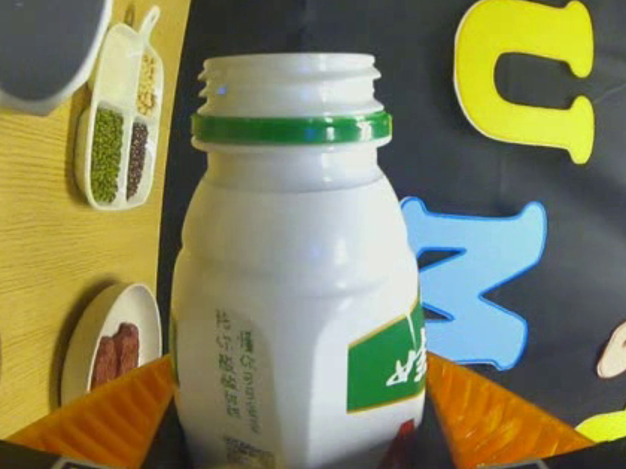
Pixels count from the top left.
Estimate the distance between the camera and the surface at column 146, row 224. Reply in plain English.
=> Its depth is about 641 mm.
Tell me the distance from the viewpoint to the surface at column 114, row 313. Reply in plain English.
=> The camera is 437 mm from the surface at column 114, row 313.
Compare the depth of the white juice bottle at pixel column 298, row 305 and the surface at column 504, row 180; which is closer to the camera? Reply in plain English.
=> Should be the white juice bottle at pixel column 298, row 305.
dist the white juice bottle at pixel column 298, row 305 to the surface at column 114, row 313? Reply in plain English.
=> Approximately 402 mm.
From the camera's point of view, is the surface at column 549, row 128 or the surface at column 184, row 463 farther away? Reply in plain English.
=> The surface at column 549, row 128.
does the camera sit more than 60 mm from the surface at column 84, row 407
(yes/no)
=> yes
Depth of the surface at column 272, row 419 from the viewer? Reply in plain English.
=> I'd estimate 94 mm.
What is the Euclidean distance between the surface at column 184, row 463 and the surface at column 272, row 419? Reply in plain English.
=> Around 40 mm, point to point.
